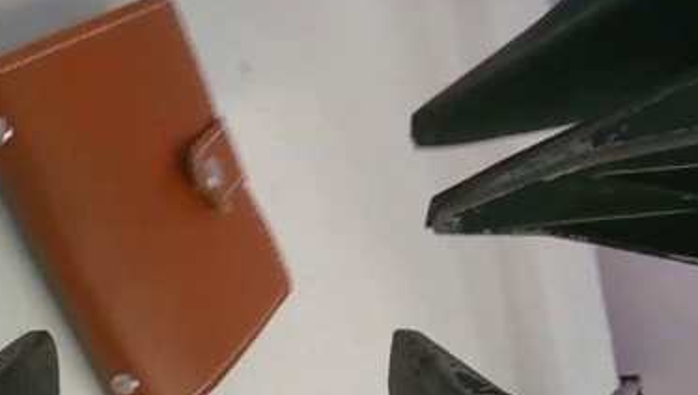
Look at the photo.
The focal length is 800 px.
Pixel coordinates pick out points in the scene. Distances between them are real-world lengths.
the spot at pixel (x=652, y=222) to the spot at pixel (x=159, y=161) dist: 12.7 cm
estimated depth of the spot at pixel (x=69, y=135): 19.6 cm
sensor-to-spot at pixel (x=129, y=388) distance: 20.5 cm
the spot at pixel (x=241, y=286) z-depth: 24.3 cm
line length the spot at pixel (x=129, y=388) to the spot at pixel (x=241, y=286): 5.1 cm
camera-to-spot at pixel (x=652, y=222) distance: 20.5 cm
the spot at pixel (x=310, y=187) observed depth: 33.2 cm
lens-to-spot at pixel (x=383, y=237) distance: 38.3 cm
